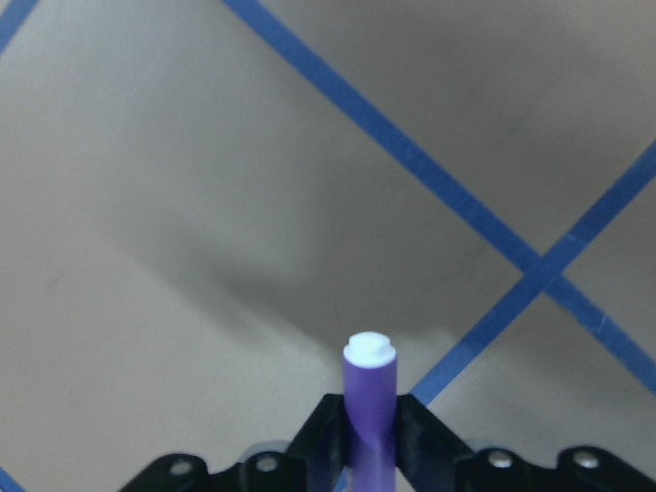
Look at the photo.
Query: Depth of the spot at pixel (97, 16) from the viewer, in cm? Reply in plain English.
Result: Estimated at 20.1 cm.
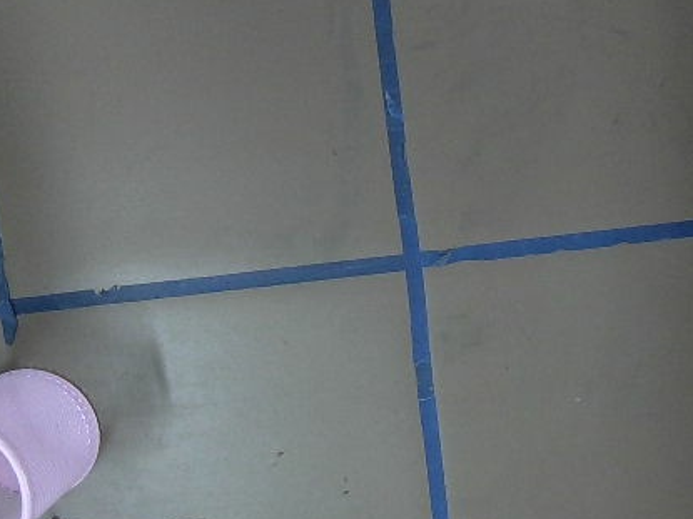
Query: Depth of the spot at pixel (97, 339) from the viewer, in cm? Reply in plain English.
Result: Estimated at 47.8 cm.
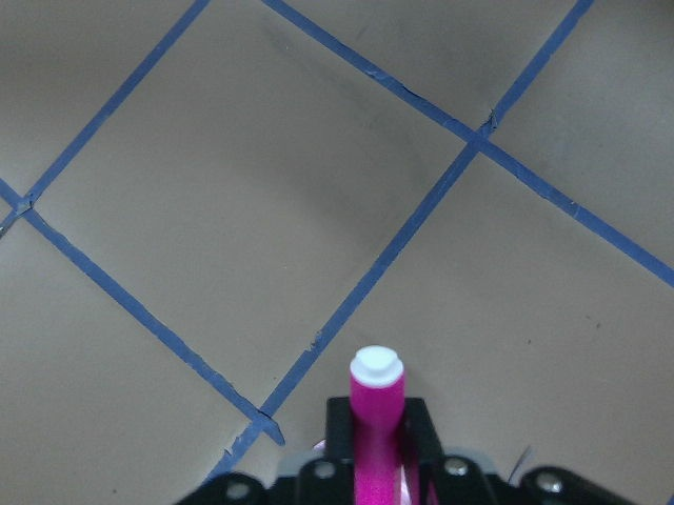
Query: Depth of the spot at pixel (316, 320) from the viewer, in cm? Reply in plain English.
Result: Estimated at 33.9 cm.
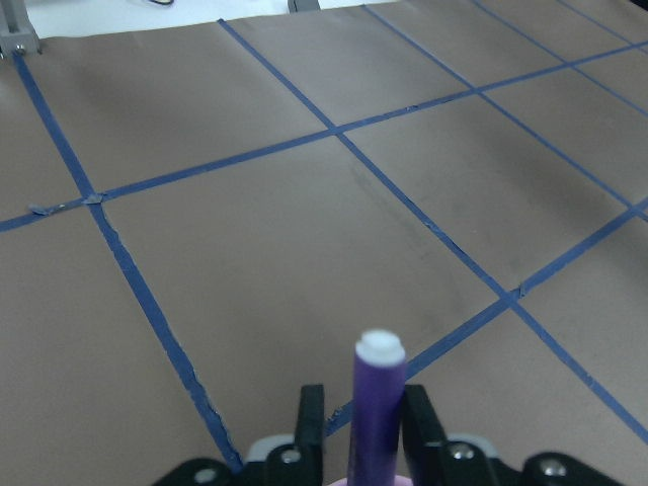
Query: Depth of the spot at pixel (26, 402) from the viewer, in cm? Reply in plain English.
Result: Estimated at 26.1 cm.
